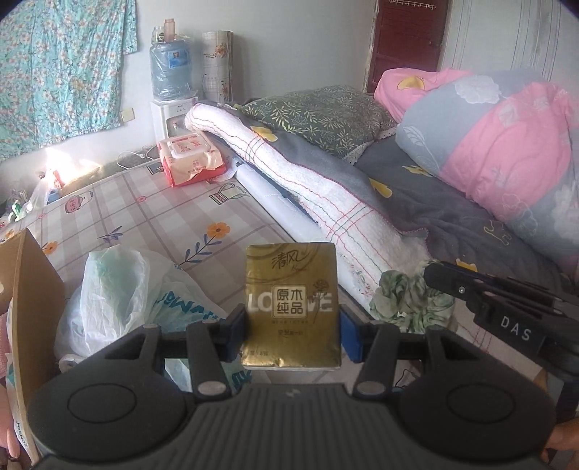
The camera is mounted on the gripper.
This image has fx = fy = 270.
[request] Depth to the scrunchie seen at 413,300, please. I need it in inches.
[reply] 8 inches
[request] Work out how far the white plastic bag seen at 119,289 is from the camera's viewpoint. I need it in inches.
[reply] 8 inches
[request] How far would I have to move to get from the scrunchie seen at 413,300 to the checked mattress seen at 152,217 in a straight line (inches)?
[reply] 17 inches
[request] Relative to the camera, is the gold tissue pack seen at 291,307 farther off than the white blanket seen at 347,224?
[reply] no
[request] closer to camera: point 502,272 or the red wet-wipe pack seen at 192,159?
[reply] point 502,272
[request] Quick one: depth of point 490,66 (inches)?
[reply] 56 inches
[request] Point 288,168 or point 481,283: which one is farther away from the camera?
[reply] point 288,168
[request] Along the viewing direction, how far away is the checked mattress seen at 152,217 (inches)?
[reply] 17 inches
